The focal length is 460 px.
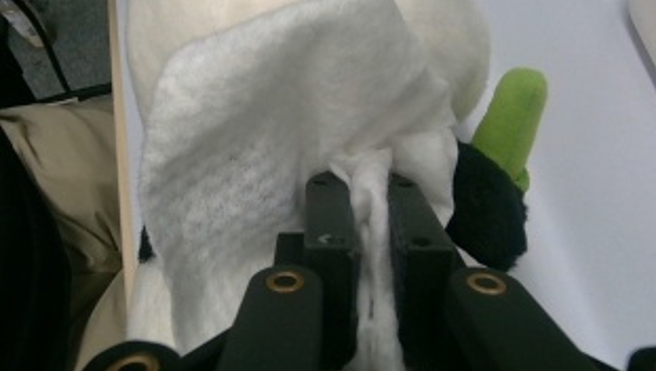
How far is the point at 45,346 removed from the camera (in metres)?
0.31

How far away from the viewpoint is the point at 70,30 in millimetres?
1163

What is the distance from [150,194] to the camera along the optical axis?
9.5cm

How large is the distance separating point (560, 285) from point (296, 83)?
0.19 meters

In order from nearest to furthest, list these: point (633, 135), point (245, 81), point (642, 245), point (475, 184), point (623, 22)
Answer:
point (245, 81), point (475, 184), point (642, 245), point (633, 135), point (623, 22)

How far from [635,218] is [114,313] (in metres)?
0.34

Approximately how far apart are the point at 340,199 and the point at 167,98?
0.132 ft

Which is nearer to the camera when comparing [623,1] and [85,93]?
[623,1]

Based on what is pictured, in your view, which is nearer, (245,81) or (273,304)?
(273,304)

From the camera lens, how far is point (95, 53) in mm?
1133

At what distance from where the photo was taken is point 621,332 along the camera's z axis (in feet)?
0.72

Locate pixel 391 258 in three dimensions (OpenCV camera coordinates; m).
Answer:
(0.012, 0.014, 0.087)

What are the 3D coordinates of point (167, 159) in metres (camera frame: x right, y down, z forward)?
(-0.033, -0.005, 0.093)

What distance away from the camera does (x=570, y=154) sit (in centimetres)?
25.7

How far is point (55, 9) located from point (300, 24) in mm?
1395

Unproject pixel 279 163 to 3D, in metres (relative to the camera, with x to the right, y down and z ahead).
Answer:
(-0.011, -0.005, 0.106)

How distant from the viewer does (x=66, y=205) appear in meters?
0.36

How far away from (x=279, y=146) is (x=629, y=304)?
20.7 cm

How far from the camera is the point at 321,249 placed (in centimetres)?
7.6

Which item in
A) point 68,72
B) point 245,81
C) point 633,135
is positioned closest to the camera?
point 245,81

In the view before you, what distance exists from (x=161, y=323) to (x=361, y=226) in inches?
2.27

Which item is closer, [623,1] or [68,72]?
[623,1]

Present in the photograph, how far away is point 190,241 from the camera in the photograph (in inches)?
4.05
